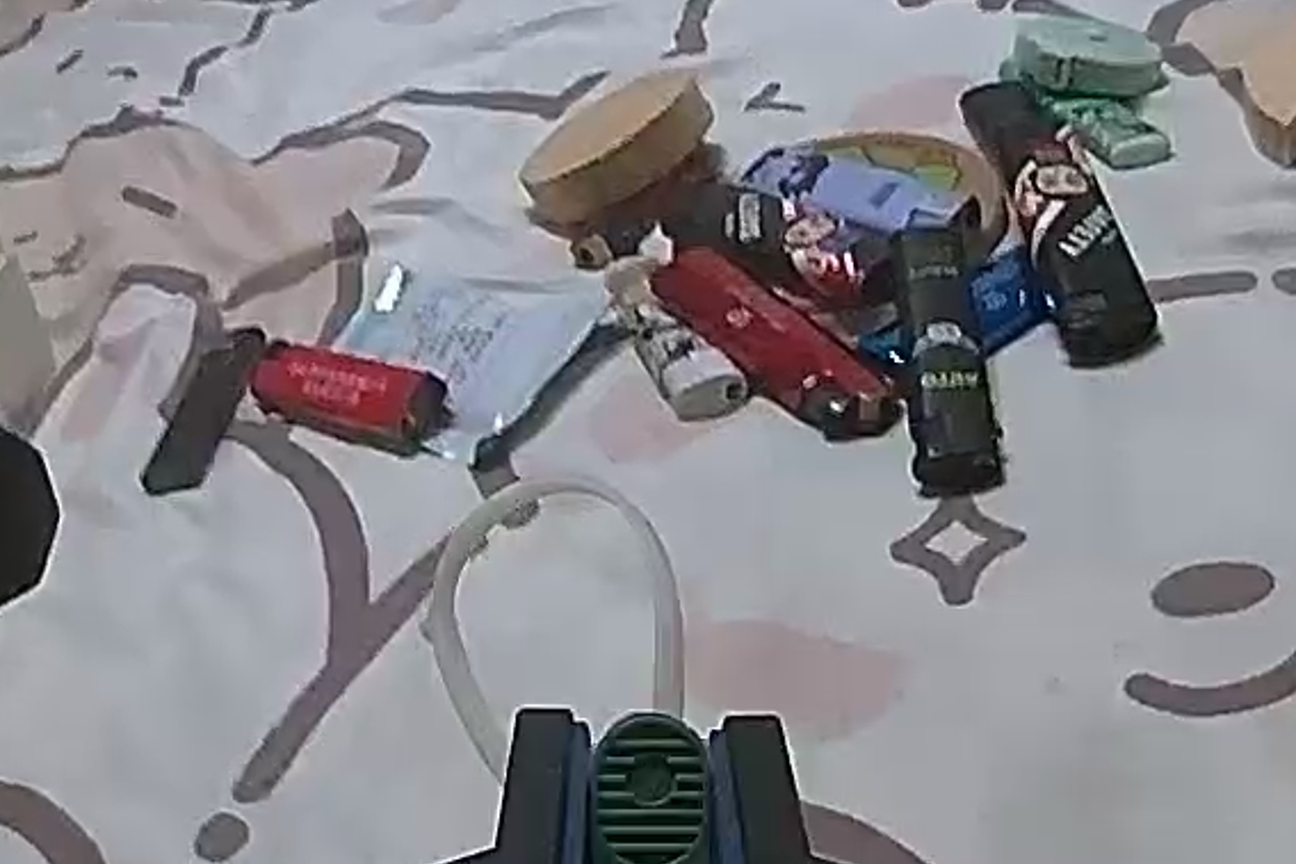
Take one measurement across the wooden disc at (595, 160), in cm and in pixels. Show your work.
Real span ≈ 6.7 cm
Endpoints: (530, 207), (699, 86)
Span in pixels = √((699 − 530)² + (207 − 86)²) = 208 px
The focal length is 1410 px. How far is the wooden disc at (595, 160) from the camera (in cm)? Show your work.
Depth = focal length × real span / span in pixels = 1410 × 6.7 / 208 = 45.4 cm
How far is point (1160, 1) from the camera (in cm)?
48.3
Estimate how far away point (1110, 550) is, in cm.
27.2
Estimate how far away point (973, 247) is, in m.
0.361
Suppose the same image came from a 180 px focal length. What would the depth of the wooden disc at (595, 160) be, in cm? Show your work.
Depth = focal length × real span / span in pixels = 180 × 6.7 / 208 = 5.8 cm
